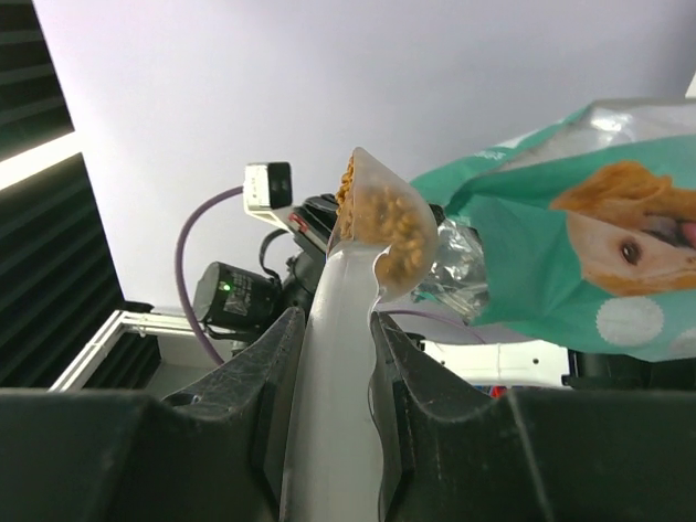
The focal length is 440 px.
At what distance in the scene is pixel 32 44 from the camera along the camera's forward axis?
210.8cm

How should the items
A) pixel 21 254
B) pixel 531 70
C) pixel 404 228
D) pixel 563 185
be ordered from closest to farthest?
pixel 404 228 → pixel 563 185 → pixel 531 70 → pixel 21 254

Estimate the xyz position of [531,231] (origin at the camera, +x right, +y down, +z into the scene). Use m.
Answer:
(0.103, -0.017, 0.244)

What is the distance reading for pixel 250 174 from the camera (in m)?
0.40

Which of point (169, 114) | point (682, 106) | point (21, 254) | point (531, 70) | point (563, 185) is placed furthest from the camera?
point (21, 254)

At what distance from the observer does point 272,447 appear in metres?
0.08

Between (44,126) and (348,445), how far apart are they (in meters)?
2.76

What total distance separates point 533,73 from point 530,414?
0.70 meters

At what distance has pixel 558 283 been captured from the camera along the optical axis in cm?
23.5

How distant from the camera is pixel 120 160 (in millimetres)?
756

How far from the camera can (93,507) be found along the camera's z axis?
29 mm

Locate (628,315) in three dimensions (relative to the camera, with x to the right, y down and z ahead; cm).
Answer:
(14.6, 2.8, 22.6)

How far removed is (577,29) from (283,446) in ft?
2.28

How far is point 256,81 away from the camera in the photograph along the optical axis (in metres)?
0.66

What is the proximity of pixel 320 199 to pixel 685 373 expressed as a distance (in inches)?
17.74

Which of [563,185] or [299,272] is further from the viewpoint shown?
[299,272]

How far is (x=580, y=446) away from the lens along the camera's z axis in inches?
1.22

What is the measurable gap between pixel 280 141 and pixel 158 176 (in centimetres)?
23.5

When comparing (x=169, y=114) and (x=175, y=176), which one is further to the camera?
(x=175, y=176)

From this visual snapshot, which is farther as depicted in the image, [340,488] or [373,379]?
[373,379]

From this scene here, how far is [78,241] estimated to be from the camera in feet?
8.19

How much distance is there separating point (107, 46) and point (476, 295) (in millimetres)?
691

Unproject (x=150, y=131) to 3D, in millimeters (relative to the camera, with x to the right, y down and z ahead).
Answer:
(-330, -216, 722)
